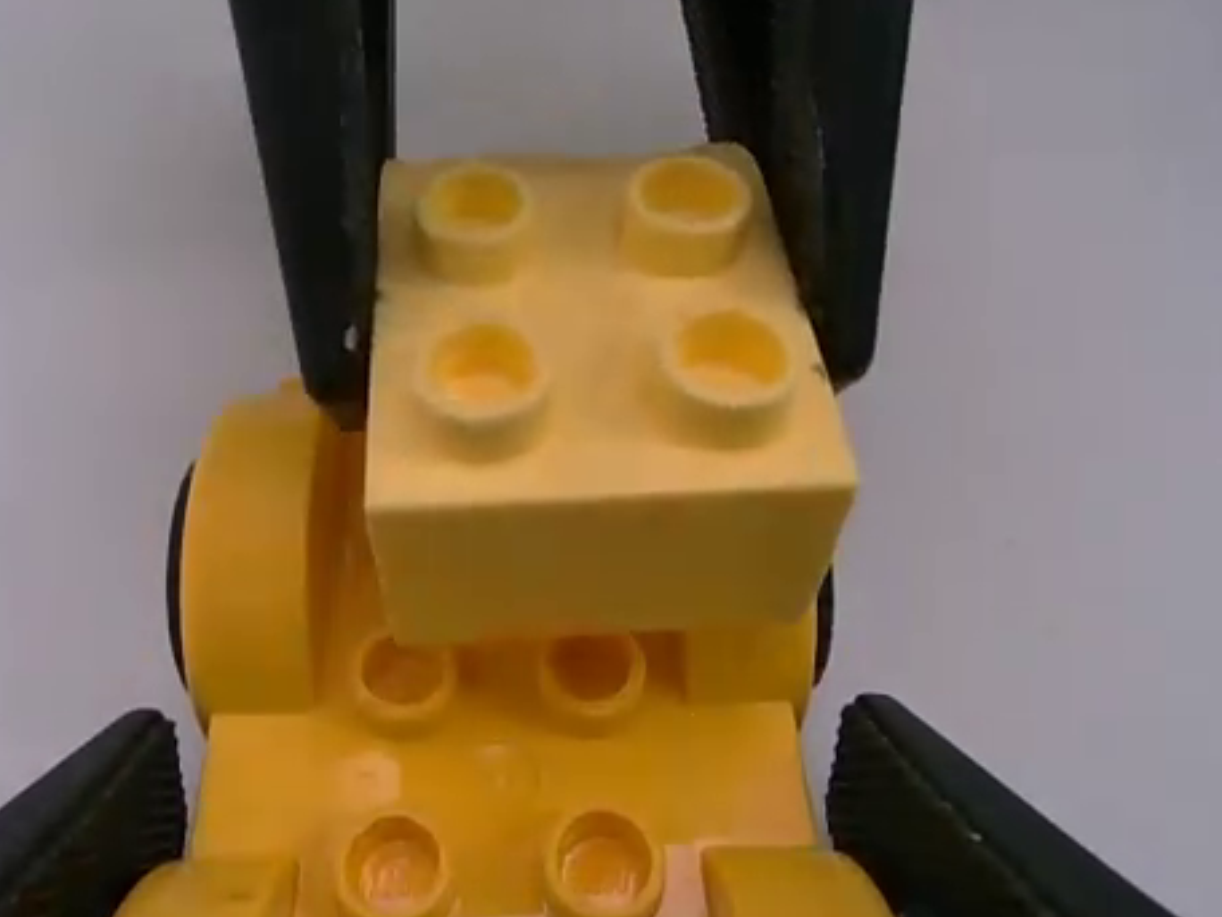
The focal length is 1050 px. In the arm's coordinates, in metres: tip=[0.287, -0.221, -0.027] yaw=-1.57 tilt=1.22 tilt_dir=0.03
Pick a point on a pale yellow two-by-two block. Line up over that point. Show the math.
Pale yellow two-by-two block: at (615, 457)
Going straight down, the gripper lands at: (508, 762)
Error right in the picture ≈ 0.010 m
Error up in the picture ≈ 0.005 m
Picture right, in the arm's axes = (cos(yaw), sin(yaw)) = (cos(-1.57), sin(-1.57)) = (0.001, -1.000)
Picture up, in the arm's axes = (-sin(yaw), cos(yaw)) = (1.000, 0.001)
Move = error right · picture right + error up · picture up = 0.010 · (0.001, -1.000) + 0.005 · (1.000, 0.001) = (0.005, -0.010) m
Goal = tip + move = (0.287, -0.221) + (0.005, -0.010) = (0.292, -0.231) m
Distance to move = √(0.005² + (-0.010)²) = 0.011 m
Lined up to begin with (within 0.02 m)? 0.011 < 0.02, so yes
